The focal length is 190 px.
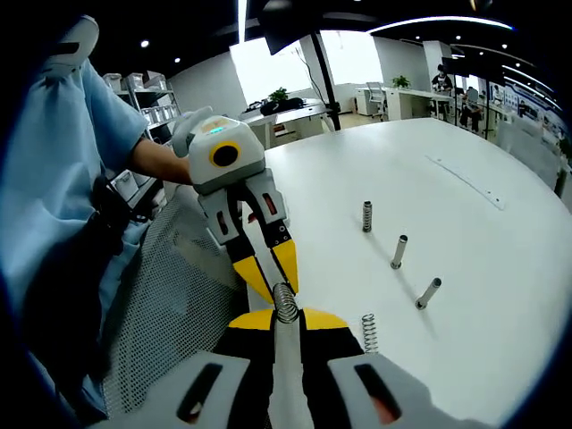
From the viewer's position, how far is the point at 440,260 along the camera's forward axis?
8.57 inches

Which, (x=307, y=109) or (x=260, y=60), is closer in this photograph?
(x=307, y=109)

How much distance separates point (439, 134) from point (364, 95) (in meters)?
3.93

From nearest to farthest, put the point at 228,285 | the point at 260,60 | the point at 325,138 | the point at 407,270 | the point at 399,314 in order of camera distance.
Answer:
1. the point at 399,314
2. the point at 407,270
3. the point at 228,285
4. the point at 325,138
5. the point at 260,60

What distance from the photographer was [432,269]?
0.700 ft

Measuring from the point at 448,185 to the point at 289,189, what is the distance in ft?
1.35

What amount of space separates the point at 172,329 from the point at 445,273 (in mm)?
376

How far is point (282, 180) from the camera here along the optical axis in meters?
0.52

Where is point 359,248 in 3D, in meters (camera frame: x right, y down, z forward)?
(0.112, 0.042, 0.285)

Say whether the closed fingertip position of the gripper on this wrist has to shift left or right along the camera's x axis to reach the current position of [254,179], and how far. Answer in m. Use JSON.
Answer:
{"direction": "left", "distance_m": 0.041}

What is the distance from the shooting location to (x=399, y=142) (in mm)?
567

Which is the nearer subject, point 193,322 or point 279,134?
point 193,322

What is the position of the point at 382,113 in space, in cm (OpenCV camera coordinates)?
(211.7, -246.2, 342.0)

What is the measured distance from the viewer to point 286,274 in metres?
0.16

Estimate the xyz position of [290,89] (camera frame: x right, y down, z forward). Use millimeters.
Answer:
(38, -3052, 3598)

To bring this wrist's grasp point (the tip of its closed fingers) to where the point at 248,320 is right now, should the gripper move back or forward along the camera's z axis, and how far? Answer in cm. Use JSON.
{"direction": "back", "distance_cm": 3.9}

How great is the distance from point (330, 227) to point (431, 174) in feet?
1.07

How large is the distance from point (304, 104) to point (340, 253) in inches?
89.82

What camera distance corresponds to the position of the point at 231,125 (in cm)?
14.1

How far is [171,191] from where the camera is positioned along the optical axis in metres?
0.84

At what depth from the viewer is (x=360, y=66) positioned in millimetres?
3294

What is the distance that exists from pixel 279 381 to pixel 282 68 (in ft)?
15.70

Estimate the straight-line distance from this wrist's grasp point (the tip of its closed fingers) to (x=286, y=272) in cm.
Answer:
3.9

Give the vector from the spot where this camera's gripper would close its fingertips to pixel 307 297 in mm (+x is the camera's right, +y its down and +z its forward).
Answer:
(20, 42, 119)

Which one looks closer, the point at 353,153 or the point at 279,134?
the point at 353,153

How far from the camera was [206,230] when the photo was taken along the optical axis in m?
0.32

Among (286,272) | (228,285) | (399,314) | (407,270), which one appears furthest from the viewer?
(228,285)
